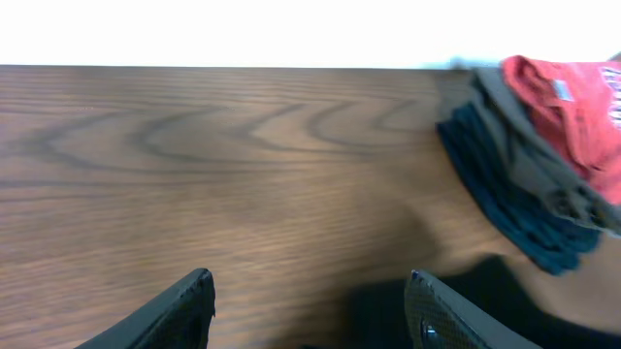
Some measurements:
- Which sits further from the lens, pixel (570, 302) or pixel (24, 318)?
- Pixel (570, 302).
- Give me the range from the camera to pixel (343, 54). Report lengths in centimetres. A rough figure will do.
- 47 cm.
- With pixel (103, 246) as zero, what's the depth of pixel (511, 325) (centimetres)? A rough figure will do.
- 11 cm.
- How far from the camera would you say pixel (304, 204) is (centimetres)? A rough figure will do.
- 37 cm.
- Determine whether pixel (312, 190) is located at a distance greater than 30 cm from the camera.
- Yep.
